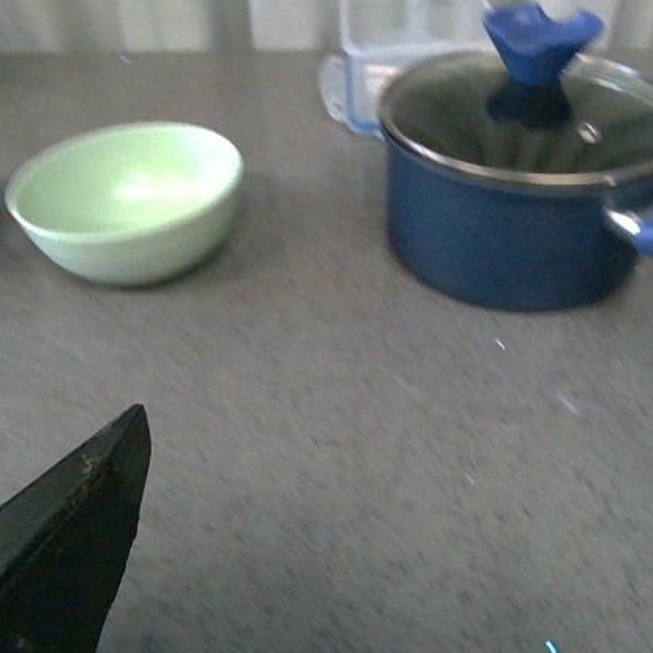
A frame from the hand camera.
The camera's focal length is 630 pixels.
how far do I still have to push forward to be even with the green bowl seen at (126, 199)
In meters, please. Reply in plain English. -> The axial distance from the jaws to the green bowl seen at (126, 199) is 0.360 meters.
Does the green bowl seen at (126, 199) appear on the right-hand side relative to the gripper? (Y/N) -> N
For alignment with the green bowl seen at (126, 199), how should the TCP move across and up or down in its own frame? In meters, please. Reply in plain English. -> The sideways and vertical offset from the gripper's axis to the green bowl seen at (126, 199) is 0.171 meters left and 0.112 meters down.
